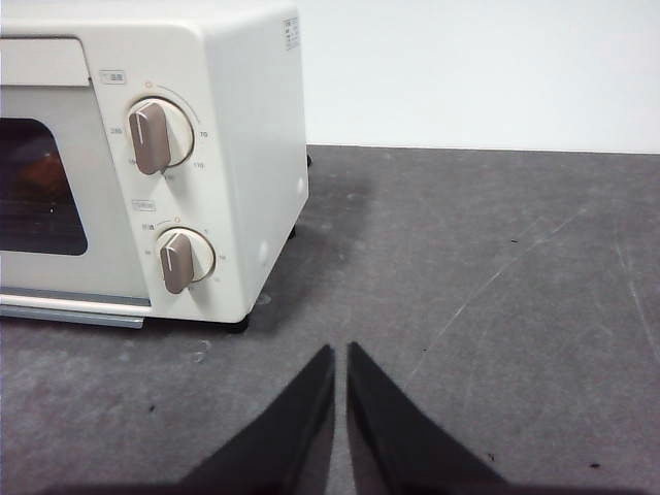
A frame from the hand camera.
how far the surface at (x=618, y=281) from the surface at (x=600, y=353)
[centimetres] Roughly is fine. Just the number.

10

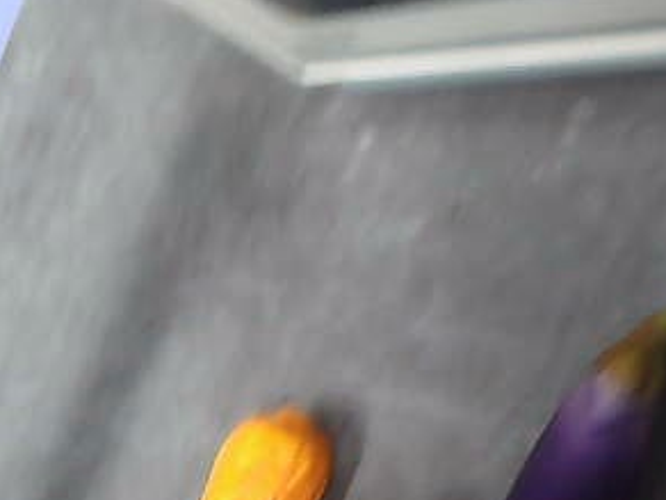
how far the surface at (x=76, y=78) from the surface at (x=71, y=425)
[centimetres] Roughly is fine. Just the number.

29

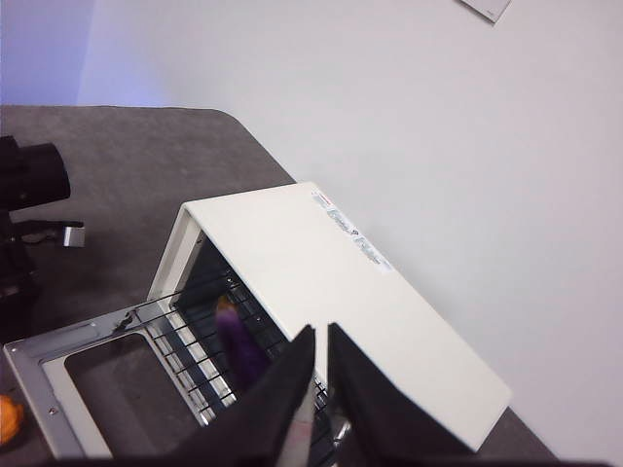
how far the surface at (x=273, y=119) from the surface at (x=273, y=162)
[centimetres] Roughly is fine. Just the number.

10

